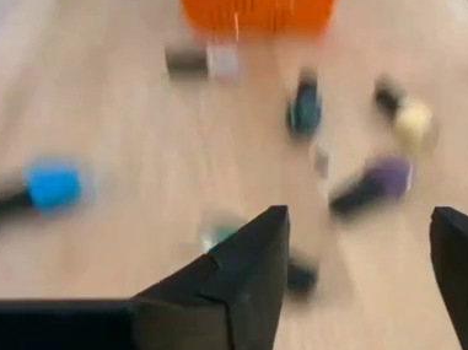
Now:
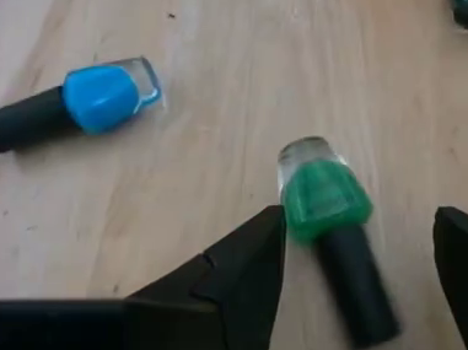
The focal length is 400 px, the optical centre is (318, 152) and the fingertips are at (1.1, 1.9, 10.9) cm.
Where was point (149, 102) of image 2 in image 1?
[85, 188]
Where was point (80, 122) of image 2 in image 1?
[33, 198]
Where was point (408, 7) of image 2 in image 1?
[262, 129]
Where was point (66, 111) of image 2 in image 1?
[25, 189]
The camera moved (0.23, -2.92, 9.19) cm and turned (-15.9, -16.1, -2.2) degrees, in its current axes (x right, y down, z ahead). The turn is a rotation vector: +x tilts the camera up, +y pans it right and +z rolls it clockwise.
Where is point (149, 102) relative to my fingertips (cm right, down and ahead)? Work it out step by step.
Same point in image 1: (85, 188)
Lens distortion: small
Corrected for the turn = (85, 188) rotated by (15.9, 16.1, 2.2) degrees = (216, 71)
Disparity in x = 216 - 149 = 67 px
Pixels from centre = 216 - 318 = -102 px
Depth = (focal length · move right - pixels from centre · move ahead) / disparity = (400 · 0.23 - (-102) · 9.19) / 67 = (92 - (-937.38)) / 67 = 1029.38 / 67 = 15.4 cm
Right of the camera = (x - centre x) · depth / focal length = (149 - 318) · 15.4 / 400 = -6.5 cm
Down from the camera = (y - centre y) · depth / focal length = (102 - 152) · 15.4 / 400 = -1.9 cm
Offset = (right, down, depth) - fingertips = (-6.5, -1.9, 15.4) - (1.1, 1.9, 10.9) = (-7.6, -3.8, 4.5) cm
Between the fingers? no
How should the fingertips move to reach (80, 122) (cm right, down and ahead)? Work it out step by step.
Same point in image 1: (33, 198)
Lens distortion: small
Corrected for the turn = (33, 198) rotated by (15.9, 16.1, 2.2) degrees = (177, 79)
Disparity in x = 177 - 80 = 97 px
Pixels from centre = 177 - 318 = -141 px
Depth = (focal length · move right - pixels from centre · move ahead) / disparity = (400 · 0.23 - (-141) · 9.19) / 97 = (92 - (-1295.79)) / 97 = 1387.79 / 97 = 14.3 cm
Right of the camera = (x - centre x) · depth / focal length = (80 - 318) · 14.3 / 400 = -8.5 cm
Down from the camera = (y - centre y) · depth / focal length = (122 - 152) · 14.3 / 400 = -1.1 cm
Offset = (right, down, depth) - fingertips = (-8.5, -1.1, 14.3) - (1.1, 1.9, 10.9) = (-9.6, -3.0, 3.4) cm
Between the fingers? no
